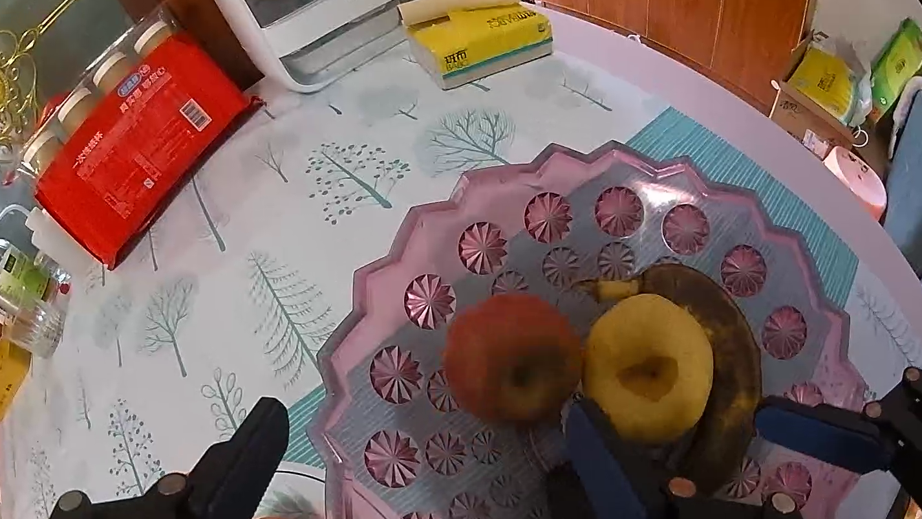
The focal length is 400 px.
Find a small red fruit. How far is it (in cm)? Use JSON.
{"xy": [513, 356], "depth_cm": 16.5}
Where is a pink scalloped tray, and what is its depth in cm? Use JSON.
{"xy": [437, 505], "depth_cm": 17.2}
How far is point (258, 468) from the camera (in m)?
0.088
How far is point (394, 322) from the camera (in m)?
0.203
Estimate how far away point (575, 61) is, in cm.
34.9
